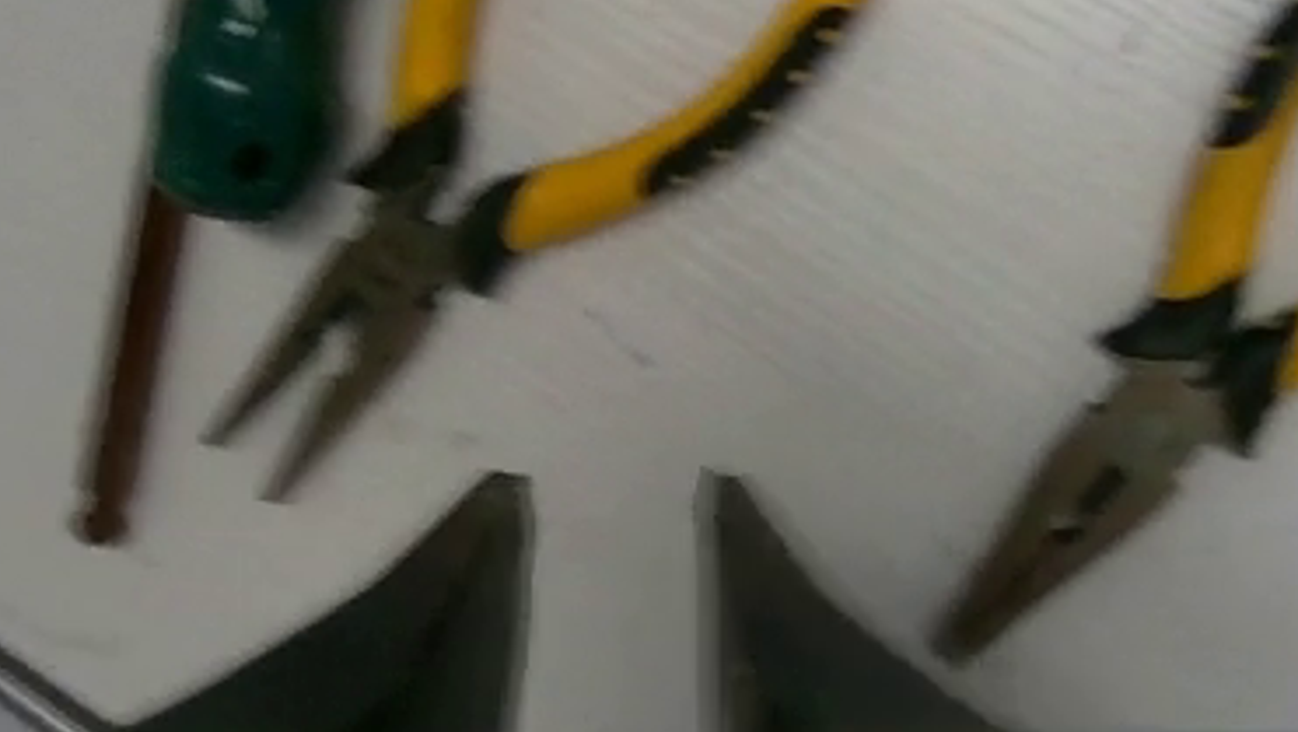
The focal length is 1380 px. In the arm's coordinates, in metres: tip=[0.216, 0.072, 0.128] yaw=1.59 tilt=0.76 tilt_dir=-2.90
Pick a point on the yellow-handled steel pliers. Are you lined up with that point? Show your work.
Yellow-handled steel pliers: at (1205, 369)
Where the gripper would land if lowered straight down: (766, 351)
Offset right in the image ≈ 0.079 m
Offset up in the image ≈ 0.001 m
Image right, in the arm's axes = (cos(yaw), sin(yaw)) = (cos(1.59), sin(1.59)) = (-0.019, 1.000)
Image up, in the arm's axes = (-sin(yaw), cos(yaw)) = (-1.000, -0.019)
Move = offset right × image right + offset up × image up = 0.079 × (-0.019, 1.000) + 0.001 × (-1.000, -0.019) = (-0.003, 0.079) m
New position = tip + move = (0.216, 0.072) + (-0.003, 0.079) = (0.213, 0.151) m
Distance to move = √((-0.003)² + 0.079²) = 0.079 m
Lined up (within 0.02 m)? 0.079 ≥ 0.02, so no
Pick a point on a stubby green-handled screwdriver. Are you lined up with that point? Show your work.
Stubby green-handled screwdriver: at (246, 78)
Where the gripper would land if lowered straight down: (766, 351)
Offset right in the image ≈ -0.092 m
Offset up in the image ≈ 0.051 m
Image right, in the arm's axes = (cos(yaw), sin(yaw)) = (cos(1.59), sin(1.59)) = (-0.019, 1.000)
Image up, in the arm's axes = (-sin(yaw), cos(yaw)) = (-1.000, -0.019)
Move = offset right × image right + offset up × image up = -0.092 × (-0.019, 1.000) + 0.051 × (-1.000, -0.019) = (-0.049, -0.093) m
New position = tip + move = (0.216, 0.072) + (-0.049, -0.093) = (0.167, -0.021) m
Distance to move = √((-0.049)² + (-0.093)²) = 0.105 m
Lined up (within 0.02 m)? 0.105 ≥ 0.02, so no
